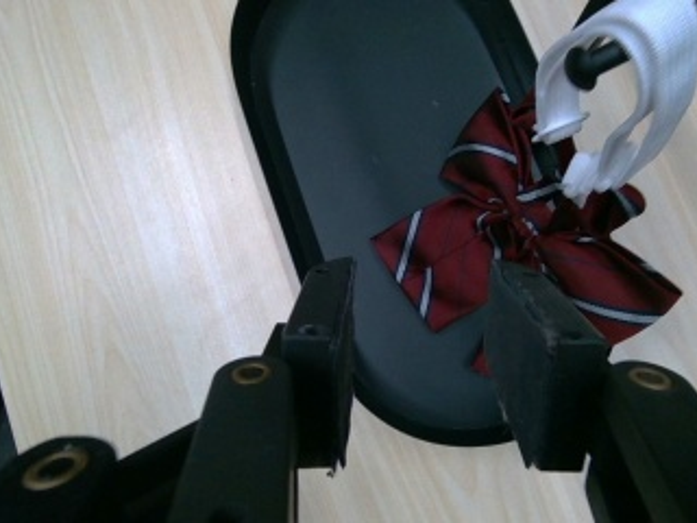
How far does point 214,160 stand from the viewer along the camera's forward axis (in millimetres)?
287

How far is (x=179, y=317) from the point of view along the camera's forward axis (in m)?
0.280

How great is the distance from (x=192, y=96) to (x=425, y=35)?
14.5 centimetres

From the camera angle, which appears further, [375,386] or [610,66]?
[375,386]

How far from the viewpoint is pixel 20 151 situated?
11.92 inches

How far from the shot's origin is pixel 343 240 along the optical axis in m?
0.271

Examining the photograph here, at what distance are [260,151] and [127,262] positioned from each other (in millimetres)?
103

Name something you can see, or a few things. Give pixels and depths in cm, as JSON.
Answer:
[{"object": "black tray", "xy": [349, 131], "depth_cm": 27.5}, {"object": "white clip", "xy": [621, 99], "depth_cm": 26.1}, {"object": "bow", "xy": [523, 247], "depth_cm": 22.6}]

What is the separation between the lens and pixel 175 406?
0.904ft

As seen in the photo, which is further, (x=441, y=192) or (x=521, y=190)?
(x=441, y=192)

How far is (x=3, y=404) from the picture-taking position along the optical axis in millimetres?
387

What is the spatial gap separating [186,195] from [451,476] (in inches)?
8.74

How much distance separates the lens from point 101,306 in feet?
0.939

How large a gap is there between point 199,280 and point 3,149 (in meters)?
0.153

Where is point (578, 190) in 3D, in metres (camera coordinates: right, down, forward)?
(0.061, -0.019, 0.122)

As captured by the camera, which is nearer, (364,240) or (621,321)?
(621,321)

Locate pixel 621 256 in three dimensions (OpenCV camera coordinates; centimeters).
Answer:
(11.3, -0.2, 18.8)

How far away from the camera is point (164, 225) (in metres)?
0.287
